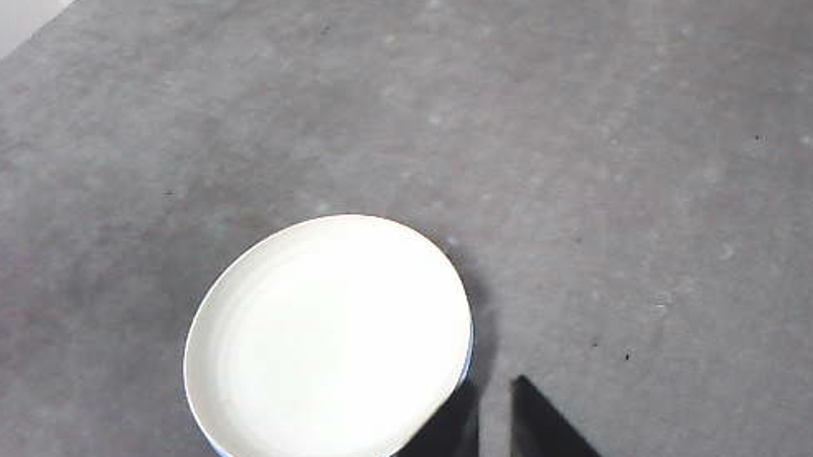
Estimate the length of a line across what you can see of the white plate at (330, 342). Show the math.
Real span ≈ 20.5 cm
Edges: (220, 452), (429, 242)
Span in the image = √((429 - 220)² + (452 - 242)²) = 296 px
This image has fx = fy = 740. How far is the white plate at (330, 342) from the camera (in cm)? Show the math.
Distance from the camera = focal length × real span / span in the image = 740 × 20.5 / 296 = 51.2 cm
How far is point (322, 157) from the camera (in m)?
0.672
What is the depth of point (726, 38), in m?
0.703
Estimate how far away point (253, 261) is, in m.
0.588
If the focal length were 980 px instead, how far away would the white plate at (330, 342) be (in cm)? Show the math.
Distance from the camera = focal length × real span / span in the image = 980 × 20.5 / 296 = 67.9 cm
